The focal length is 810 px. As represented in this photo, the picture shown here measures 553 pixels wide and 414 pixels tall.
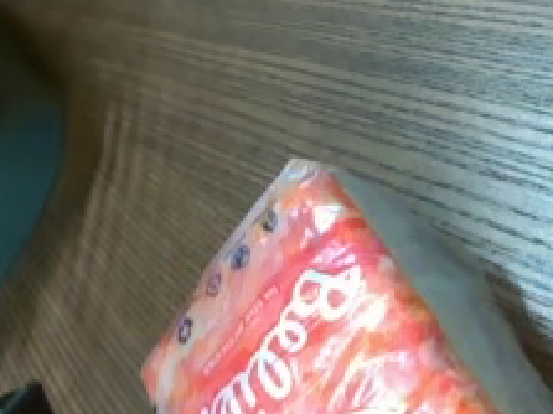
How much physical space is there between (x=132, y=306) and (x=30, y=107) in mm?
92

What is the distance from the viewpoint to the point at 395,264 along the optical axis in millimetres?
122

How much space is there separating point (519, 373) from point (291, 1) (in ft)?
0.416

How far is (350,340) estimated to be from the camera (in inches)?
4.62

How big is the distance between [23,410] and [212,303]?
0.181ft

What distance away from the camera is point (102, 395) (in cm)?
21.2

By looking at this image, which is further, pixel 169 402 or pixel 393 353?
pixel 169 402

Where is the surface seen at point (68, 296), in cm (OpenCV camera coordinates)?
(-5.8, 2.5, 24.3)

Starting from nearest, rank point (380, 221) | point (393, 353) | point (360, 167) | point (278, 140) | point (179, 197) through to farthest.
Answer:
point (393, 353), point (380, 221), point (360, 167), point (278, 140), point (179, 197)

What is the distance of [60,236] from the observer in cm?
26.0

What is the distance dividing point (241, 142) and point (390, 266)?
91mm

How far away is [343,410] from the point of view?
11.3 centimetres

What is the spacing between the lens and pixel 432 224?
148 millimetres

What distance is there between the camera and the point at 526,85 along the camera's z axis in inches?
5.59

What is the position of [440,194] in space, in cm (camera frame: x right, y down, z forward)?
(3.1, -0.2, 15.0)

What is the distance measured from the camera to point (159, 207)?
8.79 inches

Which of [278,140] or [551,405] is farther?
[278,140]

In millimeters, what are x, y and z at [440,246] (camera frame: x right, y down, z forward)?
(29, 7, 139)

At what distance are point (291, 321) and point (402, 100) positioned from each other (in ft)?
0.196

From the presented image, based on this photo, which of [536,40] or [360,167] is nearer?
[536,40]

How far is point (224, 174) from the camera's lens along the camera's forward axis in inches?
8.10

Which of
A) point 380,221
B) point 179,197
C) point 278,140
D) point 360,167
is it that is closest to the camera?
point 380,221

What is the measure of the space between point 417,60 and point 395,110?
12 mm
